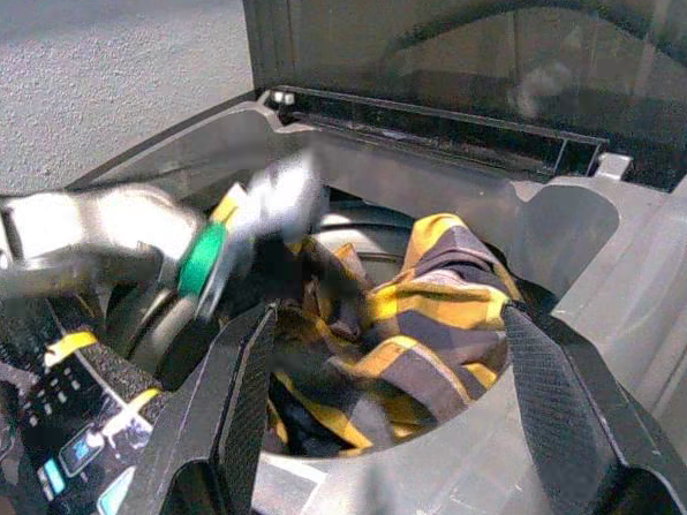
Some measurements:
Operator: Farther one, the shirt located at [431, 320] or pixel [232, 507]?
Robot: the shirt located at [431, 320]
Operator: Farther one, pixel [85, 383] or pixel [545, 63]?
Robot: pixel [545, 63]
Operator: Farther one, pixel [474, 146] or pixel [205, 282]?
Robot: pixel [474, 146]
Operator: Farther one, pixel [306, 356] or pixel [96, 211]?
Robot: pixel [306, 356]
